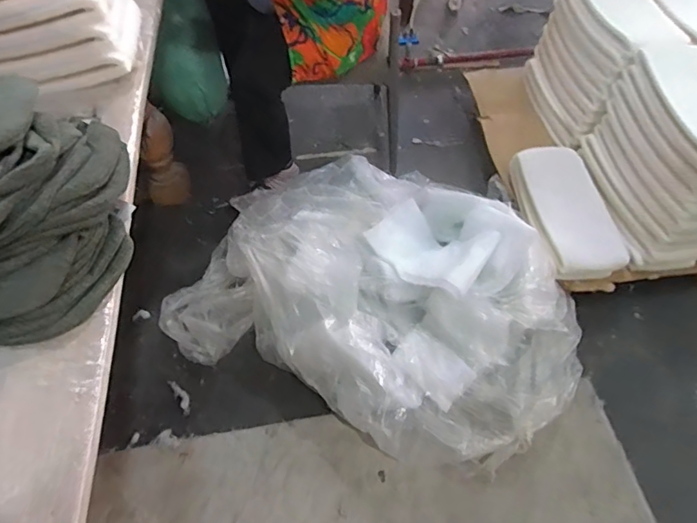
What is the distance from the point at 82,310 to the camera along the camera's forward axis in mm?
635

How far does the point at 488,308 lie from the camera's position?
3.784ft

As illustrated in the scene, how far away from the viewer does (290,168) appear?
5.495 feet

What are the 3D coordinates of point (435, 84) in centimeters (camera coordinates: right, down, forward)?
(36.2, -73.9, 205.8)

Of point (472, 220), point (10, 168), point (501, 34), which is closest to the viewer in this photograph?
point (10, 168)

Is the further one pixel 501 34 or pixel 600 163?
pixel 501 34

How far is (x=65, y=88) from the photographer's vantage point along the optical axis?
2.872ft

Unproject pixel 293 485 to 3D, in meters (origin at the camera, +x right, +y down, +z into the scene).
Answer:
(-0.134, 0.546, 1.192)

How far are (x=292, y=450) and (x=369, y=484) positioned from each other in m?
0.208

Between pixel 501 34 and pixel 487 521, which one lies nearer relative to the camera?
pixel 487 521

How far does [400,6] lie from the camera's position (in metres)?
2.190

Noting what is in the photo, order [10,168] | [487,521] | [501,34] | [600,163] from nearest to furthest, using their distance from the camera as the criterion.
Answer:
[10,168] < [487,521] < [600,163] < [501,34]

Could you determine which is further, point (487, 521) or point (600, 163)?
point (600, 163)

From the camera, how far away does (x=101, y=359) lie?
0.619 meters

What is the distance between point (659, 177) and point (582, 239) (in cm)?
24.4

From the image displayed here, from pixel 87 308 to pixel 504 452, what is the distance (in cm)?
100.1

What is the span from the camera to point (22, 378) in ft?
1.881

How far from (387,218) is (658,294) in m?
0.841

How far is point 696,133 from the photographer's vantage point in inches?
47.10

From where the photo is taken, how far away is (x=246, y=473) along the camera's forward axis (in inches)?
47.90

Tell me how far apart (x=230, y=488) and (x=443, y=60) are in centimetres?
183.8

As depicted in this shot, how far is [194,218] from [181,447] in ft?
2.544

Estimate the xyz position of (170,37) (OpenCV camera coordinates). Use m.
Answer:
(-0.573, -0.717, 1.555)
